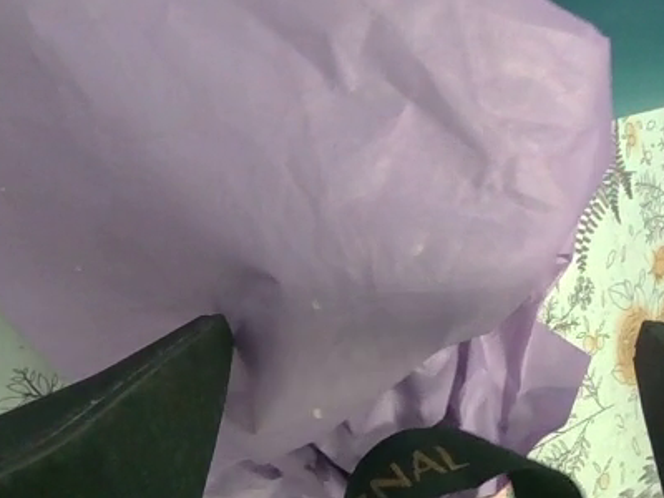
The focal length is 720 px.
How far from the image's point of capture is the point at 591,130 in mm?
132

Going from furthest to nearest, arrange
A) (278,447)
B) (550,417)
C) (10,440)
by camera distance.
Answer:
(550,417)
(278,447)
(10,440)

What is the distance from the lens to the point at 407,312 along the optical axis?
13.6 centimetres

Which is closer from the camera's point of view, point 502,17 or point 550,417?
point 502,17

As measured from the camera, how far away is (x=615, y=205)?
1.229 ft

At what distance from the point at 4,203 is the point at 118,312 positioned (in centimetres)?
3.1

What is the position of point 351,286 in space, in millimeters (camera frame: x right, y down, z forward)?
(4, 7, 131)

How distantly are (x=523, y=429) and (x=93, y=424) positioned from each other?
0.192 meters

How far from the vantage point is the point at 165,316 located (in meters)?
0.154

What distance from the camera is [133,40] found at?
0.404 ft

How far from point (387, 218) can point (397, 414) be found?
0.101 meters

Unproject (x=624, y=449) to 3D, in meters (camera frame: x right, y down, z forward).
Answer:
(0.163, 0.112, 0.378)

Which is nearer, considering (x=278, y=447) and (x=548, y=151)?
(x=548, y=151)

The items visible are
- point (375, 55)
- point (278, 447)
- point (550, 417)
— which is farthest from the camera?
point (550, 417)

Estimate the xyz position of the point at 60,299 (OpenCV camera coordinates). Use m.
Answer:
(-0.057, 0.011, 0.164)

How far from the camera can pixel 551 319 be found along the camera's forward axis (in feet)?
1.120

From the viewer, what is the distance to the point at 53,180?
141mm

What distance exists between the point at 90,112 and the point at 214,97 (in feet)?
0.069

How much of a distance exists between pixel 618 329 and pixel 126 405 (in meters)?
0.330

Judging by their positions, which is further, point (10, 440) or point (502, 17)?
point (502, 17)

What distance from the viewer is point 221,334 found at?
145 mm

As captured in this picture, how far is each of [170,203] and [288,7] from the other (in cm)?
3.9

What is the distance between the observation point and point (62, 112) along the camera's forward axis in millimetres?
130
